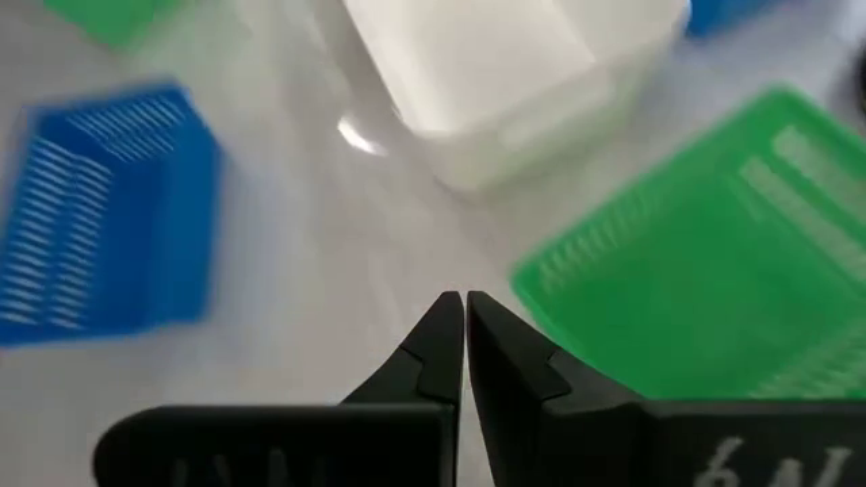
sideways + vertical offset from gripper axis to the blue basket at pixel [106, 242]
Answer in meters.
To line the gripper up with the blue basket at pixel [106, 242] in its own frame, it should move 0.237m left and 0.050m down.
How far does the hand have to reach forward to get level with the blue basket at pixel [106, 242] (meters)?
In the gripper's forward direction, the gap from the tips to the blue basket at pixel [106, 242] measures 0.187m.
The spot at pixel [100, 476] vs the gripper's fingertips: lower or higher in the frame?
In the frame, the spot at pixel [100, 476] appears lower than the gripper's fingertips.
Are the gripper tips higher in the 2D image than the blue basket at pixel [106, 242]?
No.
